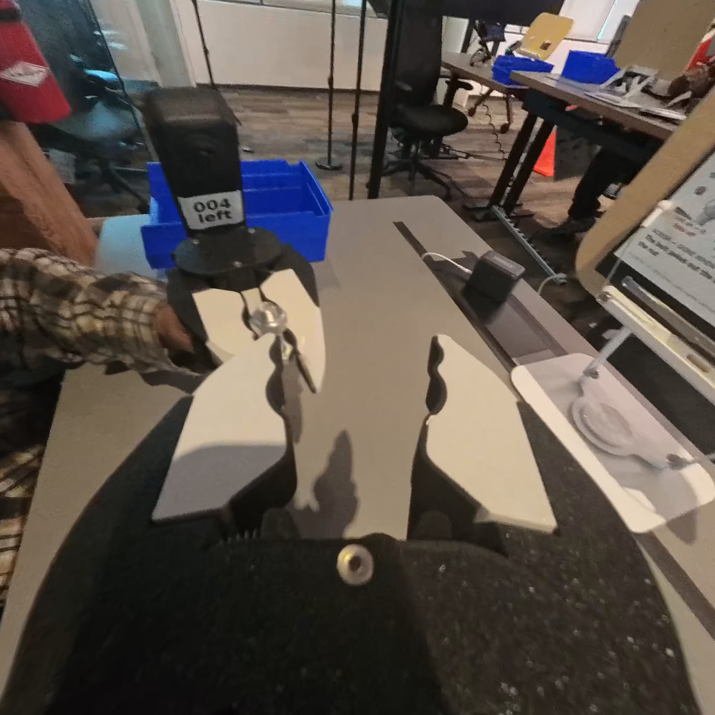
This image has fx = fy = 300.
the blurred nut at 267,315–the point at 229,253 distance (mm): 90
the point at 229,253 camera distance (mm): 210
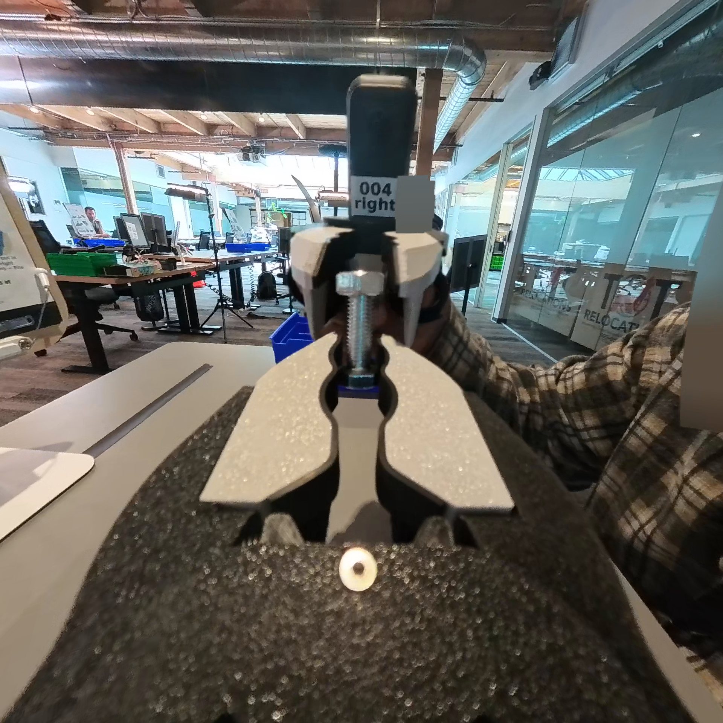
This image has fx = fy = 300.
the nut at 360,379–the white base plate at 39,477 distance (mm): 451
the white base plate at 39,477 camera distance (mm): 345
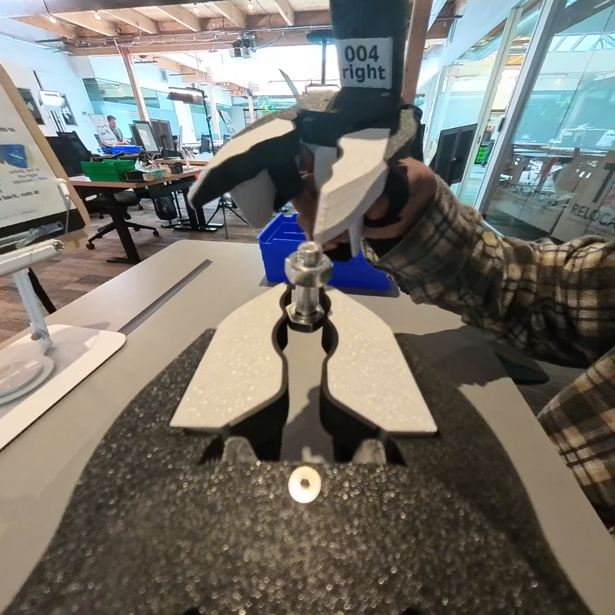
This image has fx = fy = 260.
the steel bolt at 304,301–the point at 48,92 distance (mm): 6019
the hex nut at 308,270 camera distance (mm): 94
